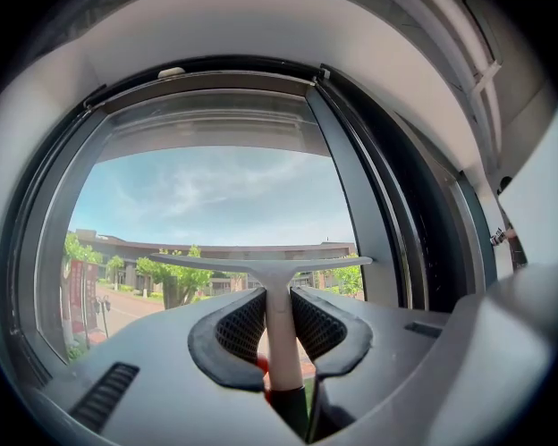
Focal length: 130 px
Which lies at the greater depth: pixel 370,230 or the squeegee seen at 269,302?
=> pixel 370,230
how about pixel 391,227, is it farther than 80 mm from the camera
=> yes
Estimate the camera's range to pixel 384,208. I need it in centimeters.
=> 13.5 cm
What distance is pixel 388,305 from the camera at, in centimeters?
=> 12.6 cm
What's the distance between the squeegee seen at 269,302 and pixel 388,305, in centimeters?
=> 15.2 cm
